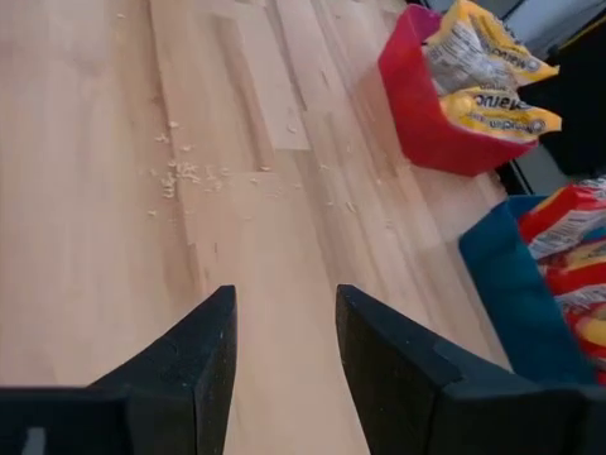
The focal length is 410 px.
### Plotting raw top-origin pixel (x, y) centers on a standard y-up chart, which point sits nearer the chart's bottom, the yellow packet seen at (489, 111) or the red Maruchan noodle packet seen at (585, 204)?
the yellow packet

### If an object sitting exactly at the photo's centre swapped places with the red Maruchan noodle packet seen at (585, 204), which way would the red Maruchan noodle packet seen at (585, 204) move, left or right?
left

### To extend this photo's scene beyond the gripper, continuing away from the red Maruchan noodle packet seen at (585, 204), should I add canvas on the left or right edge?
left

### If this image is rotated 90 degrees clockwise, would the yellow packet seen at (489, 111) end up below or above the gripper?
below

### If you counted objects on each side of the photo's vertical midline, which side's count, right or left, would include the blue bin seen at (546, 355)?
right

